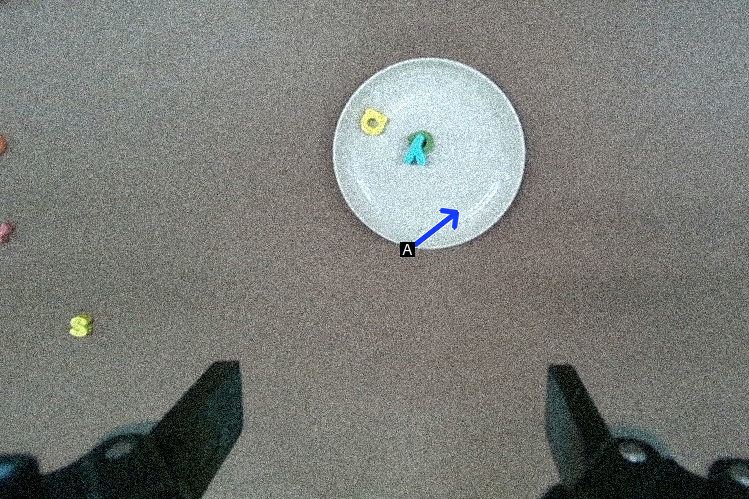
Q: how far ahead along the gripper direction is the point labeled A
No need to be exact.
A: 401 millimetres
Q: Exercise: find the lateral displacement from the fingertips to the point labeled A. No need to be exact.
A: right by 41 millimetres
